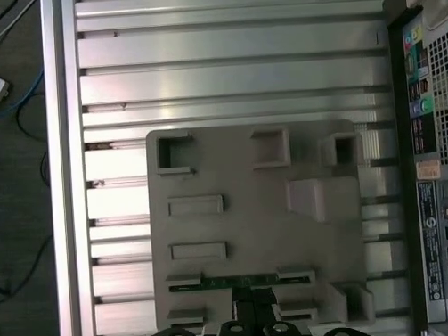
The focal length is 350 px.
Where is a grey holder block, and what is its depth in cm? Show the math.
Position in the image: (351, 301)
Edge pixels: (330, 303), (374, 302)
Size in the image = sqrt((374 - 330)**2 + (303 - 302)**2) = 44 px
True size ~ 4.2 cm
Depth = focal length * true size / size in the image = 350 * 4.2 / 44 = 33.4 cm
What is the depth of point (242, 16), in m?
0.38
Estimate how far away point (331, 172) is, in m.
0.37
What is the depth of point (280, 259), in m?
0.36
